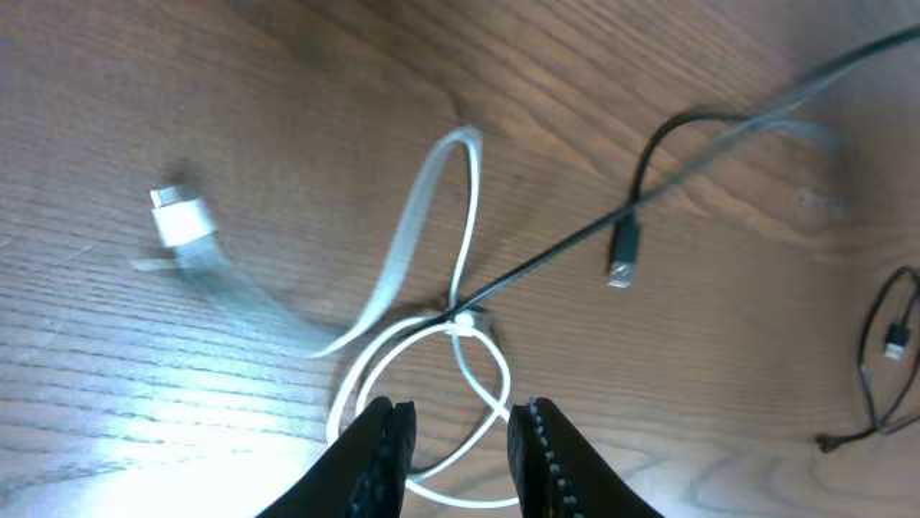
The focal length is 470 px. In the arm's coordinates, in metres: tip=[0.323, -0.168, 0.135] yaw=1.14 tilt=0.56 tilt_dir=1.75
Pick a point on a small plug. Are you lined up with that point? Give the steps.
Small plug: at (627, 230)
Where the gripper would land: (321, 290)
Error right in the picture: about 0.191 m
Error up in the picture: about 0.024 m
Picture right, in the arm's axes = (cos(yaw), sin(yaw)) = (cos(1.14), sin(1.14)) = (0.418, 0.909)
Picture up, in the arm's axes = (-sin(yaw), cos(yaw)) = (-0.909, 0.418)
Move = error right * picture right + error up * picture up = 0.191 * (0.418, 0.909) + 0.024 * (-0.909, 0.418) = (0.058, 0.184) m
Target = tip + move = (0.323, -0.168) + (0.058, 0.184) = (0.381, 0.016) m
Distance to move = sqrt(0.058^2 + 0.184^2) = 0.193 m
Lined up (within 0.02 m)? 0.193 >= 0.02, so no
